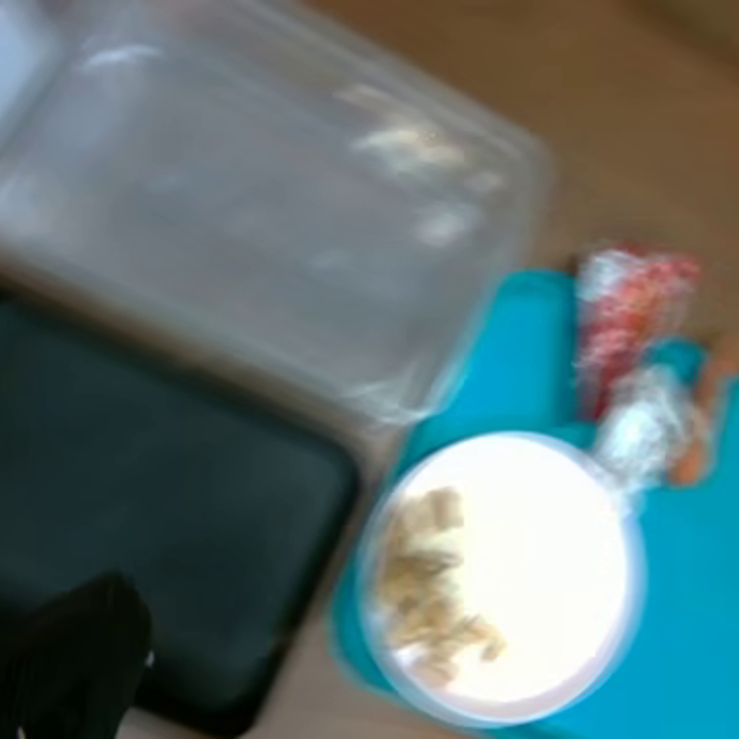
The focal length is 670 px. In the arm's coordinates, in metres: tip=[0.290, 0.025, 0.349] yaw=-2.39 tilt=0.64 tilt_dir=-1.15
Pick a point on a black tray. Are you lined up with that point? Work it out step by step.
Black tray: at (46, 460)
Where the gripper would land if lowered vertically: (330, 499)
Error right in the image ≈ -0.171 m
Error up in the image ≈ 0.022 m
Image right, in the arm's axes = (cos(yaw), sin(yaw)) = (cos(-2.39), sin(-2.39)) = (-0.731, -0.683)
Image up, in the arm's axes = (-sin(yaw), cos(yaw)) = (0.683, -0.731)
Move = error right × image right + error up × image up = -0.171 × (-0.731, -0.683) + 0.022 × (0.683, -0.731) = (0.140, 0.101) m
New position = tip + move = (0.290, 0.025) + (0.140, 0.101) = (0.430, 0.126) m
Distance to move = √(0.140² + 0.101²) = 0.173 m
Lined up (within 0.02 m)? 0.173 ≥ 0.02, so no
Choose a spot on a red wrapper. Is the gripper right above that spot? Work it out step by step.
Red wrapper: at (635, 278)
Where the gripper would land if lowered vertically: (330, 499)
Error right in the image ≈ 0.204 m
Error up in the image ≈ 0.155 m
Image right, in the arm's axes = (cos(yaw), sin(yaw)) = (cos(-2.39), sin(-2.39)) = (-0.731, -0.683)
Image up, in the arm's axes = (-sin(yaw), cos(yaw)) = (0.683, -0.731)
Move = error right × image right + error up × image up = 0.204 × (-0.731, -0.683) + 0.155 × (0.683, -0.731) = (-0.043, -0.253) m
New position = tip + move = (0.290, 0.025) + (-0.043, -0.253) = (0.247, -0.228) m
Distance to move = √((-0.043)² + (-0.253)²) = 0.257 m
Lined up (within 0.02 m)? 0.257 ≥ 0.02, so no
